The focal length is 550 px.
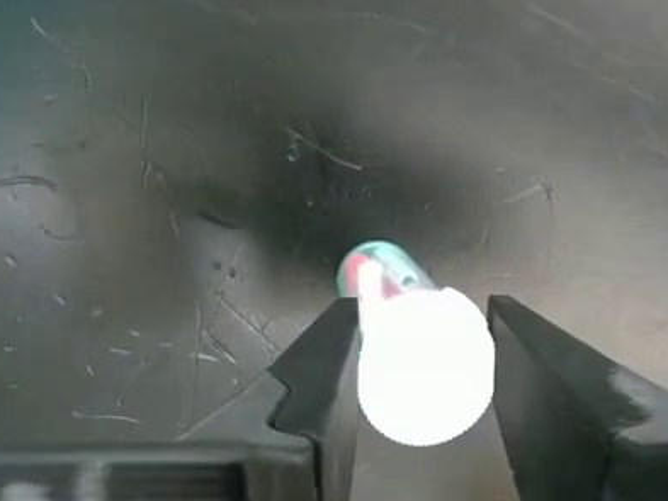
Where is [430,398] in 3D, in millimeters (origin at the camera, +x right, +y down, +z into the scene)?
(18, 27, 100)

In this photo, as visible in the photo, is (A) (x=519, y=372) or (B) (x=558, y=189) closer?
(A) (x=519, y=372)

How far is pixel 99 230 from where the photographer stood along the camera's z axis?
15.4 cm

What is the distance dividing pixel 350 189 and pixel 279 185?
0.020 meters

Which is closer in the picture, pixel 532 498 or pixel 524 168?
pixel 532 498

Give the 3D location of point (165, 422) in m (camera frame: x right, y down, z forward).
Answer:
(-0.048, 0.050, 0.166)

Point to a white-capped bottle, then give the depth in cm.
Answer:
(418, 357), 9.8 cm

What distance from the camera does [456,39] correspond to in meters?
0.146

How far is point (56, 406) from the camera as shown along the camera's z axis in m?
0.164

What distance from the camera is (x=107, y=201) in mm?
152

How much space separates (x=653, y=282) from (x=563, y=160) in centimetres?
4.9

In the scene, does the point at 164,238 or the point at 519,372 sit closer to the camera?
the point at 519,372

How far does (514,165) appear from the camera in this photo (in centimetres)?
15.3

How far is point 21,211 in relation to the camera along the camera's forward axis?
15.2 centimetres

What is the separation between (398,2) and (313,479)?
12.4cm

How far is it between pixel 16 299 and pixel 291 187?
0.081 m

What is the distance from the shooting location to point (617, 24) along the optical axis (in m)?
0.146

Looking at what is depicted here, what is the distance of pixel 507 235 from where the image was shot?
0.158 m
